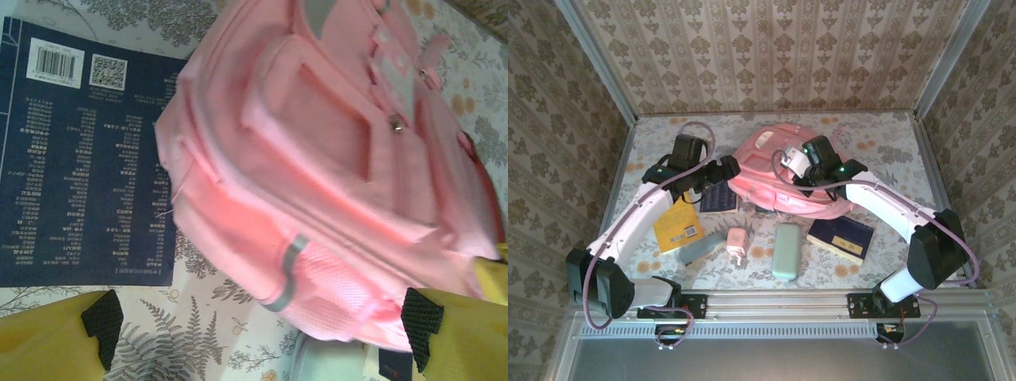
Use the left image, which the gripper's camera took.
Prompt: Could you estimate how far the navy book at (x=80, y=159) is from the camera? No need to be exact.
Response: The camera is 23cm from the navy book at (x=80, y=159).

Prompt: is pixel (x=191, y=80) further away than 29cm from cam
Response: no

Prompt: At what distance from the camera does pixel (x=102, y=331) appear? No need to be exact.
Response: Looks like 8cm.

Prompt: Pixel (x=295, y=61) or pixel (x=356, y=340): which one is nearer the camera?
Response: Pixel (x=295, y=61) sits closer.

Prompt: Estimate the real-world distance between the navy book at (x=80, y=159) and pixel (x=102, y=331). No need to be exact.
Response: Around 18cm, point to point.

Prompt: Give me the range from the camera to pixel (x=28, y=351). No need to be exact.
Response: That's 6cm.

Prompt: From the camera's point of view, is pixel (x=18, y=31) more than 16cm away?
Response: yes

